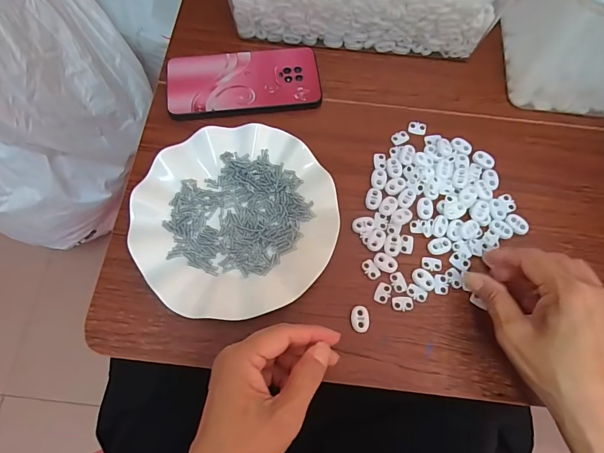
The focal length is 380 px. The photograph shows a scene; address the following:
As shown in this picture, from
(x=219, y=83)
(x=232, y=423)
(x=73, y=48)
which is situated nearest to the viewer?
(x=232, y=423)

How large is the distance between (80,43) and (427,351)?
0.642m

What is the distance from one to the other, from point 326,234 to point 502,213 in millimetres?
178

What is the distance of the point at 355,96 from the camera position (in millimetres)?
427

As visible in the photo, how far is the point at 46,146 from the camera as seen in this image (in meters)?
0.573

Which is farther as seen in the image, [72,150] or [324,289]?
[72,150]

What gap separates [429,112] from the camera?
1.355 ft

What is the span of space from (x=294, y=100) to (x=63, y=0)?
0.436 m

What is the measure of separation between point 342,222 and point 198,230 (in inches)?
5.42

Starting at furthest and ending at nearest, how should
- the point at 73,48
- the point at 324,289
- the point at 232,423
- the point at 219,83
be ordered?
the point at 73,48 > the point at 219,83 > the point at 324,289 > the point at 232,423

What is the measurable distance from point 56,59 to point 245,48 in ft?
1.010

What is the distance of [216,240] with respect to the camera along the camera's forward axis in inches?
13.90

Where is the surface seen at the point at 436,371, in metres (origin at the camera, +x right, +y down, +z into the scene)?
(0.116, 0.125, 0.326)

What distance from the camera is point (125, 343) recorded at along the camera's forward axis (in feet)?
1.077

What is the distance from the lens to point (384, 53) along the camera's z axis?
0.443 metres

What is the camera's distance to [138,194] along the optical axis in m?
0.348

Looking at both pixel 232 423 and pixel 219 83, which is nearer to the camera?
pixel 232 423

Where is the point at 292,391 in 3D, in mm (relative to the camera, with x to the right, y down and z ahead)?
(-6, 110, 250)

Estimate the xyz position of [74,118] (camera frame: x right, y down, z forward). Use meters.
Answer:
(-0.356, -0.168, 0.590)

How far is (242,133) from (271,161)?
0.135 feet

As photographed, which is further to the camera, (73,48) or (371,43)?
(73,48)

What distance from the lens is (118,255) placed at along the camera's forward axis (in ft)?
1.158

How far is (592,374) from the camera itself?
0.245 m
